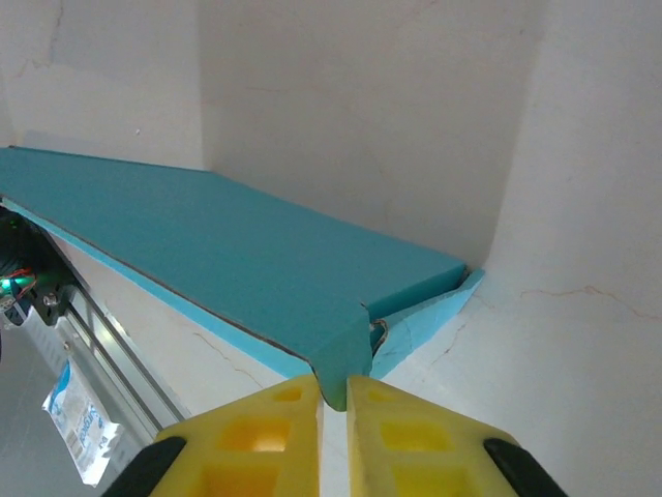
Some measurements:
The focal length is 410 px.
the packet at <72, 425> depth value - 16.1 in
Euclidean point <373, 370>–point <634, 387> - 5.3 in
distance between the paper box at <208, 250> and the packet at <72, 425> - 15.0 in
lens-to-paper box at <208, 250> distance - 6.0 in
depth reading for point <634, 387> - 7.1 in
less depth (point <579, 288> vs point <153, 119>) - point <579, 288>
